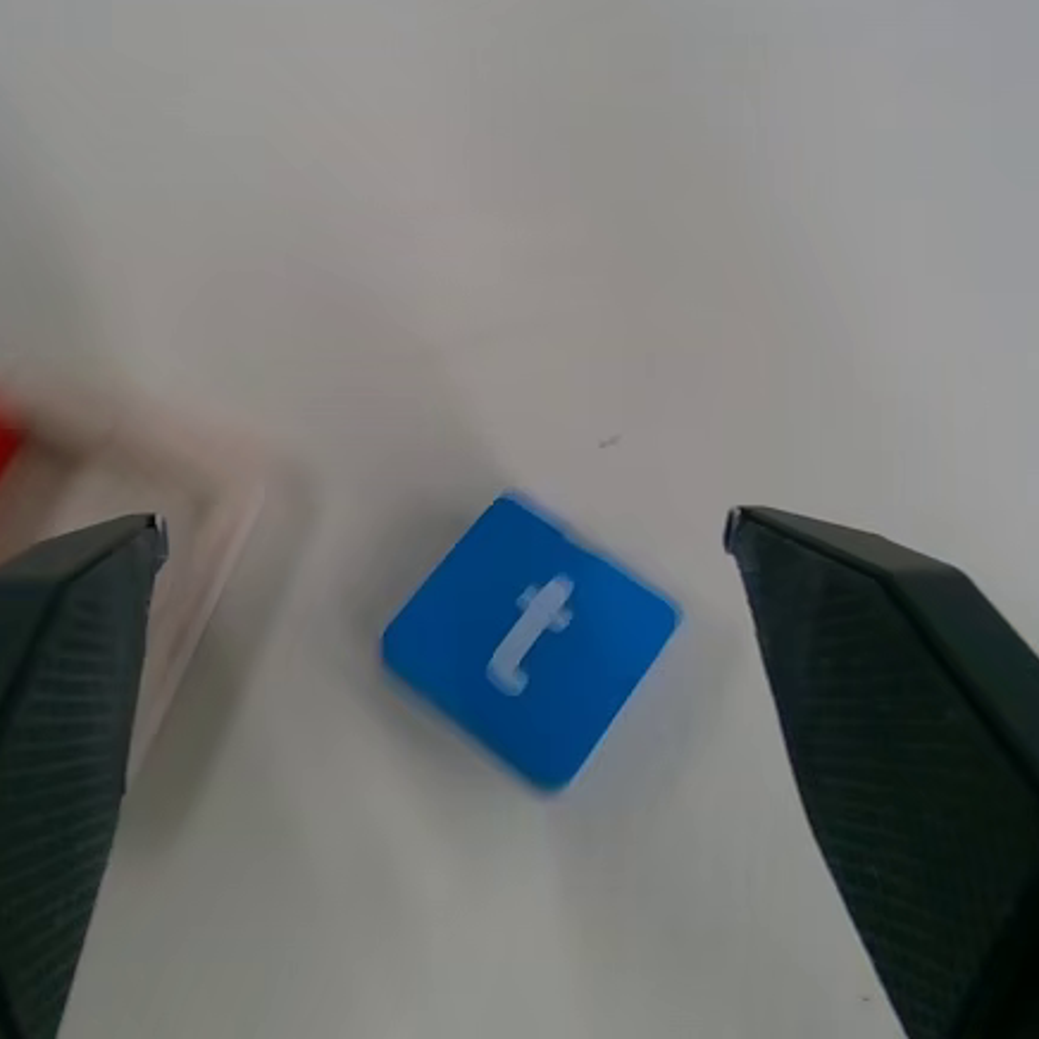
Q: Before the grasp: does the blue block seen at (530, 635) fit within a 4.8cm grip aperture? (yes/no)
A: Yes.
Q: What's the z-distance of the blue block seen at (530, 635) from the camera? Give it in centimeters.
A: 13.5
